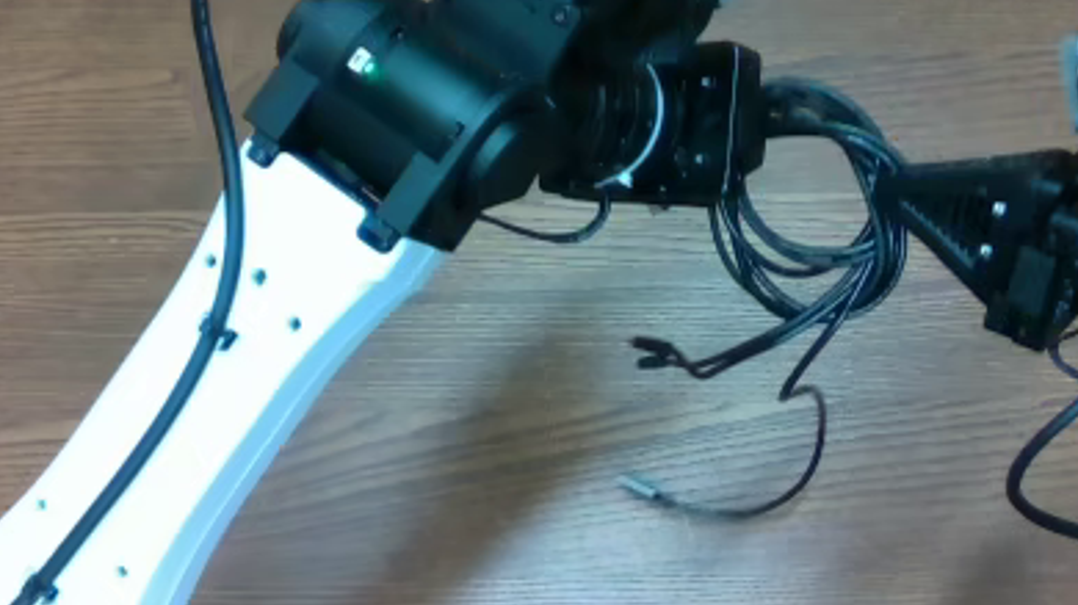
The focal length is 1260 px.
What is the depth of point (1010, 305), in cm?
54.1
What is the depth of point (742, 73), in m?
0.510
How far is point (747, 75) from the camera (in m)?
0.513
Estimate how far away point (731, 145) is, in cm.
50.5
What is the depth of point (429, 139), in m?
0.378
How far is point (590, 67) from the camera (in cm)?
47.5
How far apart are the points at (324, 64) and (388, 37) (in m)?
0.021
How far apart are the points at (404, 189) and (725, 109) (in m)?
0.178
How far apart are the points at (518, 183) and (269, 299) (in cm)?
9.1
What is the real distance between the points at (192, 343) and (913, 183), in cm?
35.1
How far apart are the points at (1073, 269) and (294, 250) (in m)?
0.328
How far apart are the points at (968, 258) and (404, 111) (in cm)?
31.4
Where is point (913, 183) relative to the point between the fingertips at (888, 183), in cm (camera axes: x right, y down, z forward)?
0.7, 0.1, -1.6
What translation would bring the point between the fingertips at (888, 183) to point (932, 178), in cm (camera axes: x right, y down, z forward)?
1.4, -0.2, -2.5
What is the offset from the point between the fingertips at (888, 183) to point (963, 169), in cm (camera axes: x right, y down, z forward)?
2.8, -0.5, -2.4
